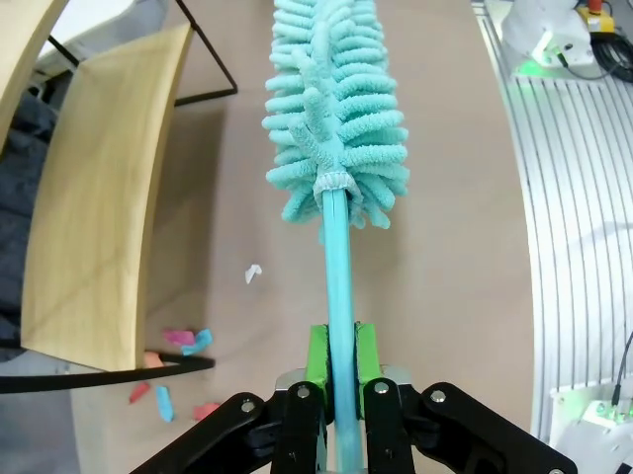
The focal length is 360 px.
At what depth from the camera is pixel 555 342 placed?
1.562 ft

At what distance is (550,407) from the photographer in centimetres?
44.8

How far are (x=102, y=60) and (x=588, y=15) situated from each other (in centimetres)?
94.6

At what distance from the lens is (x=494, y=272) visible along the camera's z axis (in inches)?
15.41

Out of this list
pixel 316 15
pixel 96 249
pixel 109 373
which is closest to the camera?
pixel 316 15

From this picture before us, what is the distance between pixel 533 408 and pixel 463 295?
0.172m

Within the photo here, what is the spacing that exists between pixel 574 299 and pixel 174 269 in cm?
62.4

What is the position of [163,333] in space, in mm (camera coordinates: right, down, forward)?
(-214, 124, 450)

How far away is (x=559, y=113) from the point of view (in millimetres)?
558

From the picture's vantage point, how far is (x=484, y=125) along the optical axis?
43.2cm

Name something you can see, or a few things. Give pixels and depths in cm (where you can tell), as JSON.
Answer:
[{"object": "shelf", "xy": [98, 197], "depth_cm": 32.4}, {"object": "handle", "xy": [340, 287]}]

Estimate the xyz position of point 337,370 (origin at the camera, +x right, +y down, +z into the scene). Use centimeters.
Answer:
(0.7, 4.8, 12.9)

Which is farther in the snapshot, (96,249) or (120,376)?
(96,249)

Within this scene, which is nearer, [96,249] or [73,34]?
[96,249]

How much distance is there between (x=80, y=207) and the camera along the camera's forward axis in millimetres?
327

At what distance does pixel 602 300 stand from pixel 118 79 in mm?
799

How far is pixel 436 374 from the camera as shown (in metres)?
0.378

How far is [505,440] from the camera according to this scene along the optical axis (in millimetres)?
73
